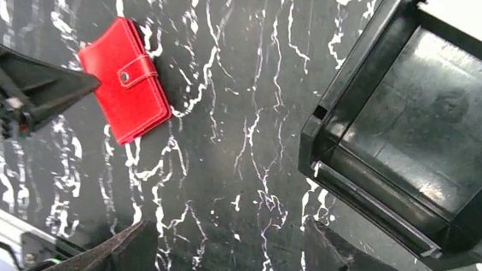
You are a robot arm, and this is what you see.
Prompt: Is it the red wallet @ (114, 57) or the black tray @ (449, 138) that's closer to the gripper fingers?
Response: Closer one's the black tray.

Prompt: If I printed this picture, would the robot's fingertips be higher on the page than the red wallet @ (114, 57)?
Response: No.

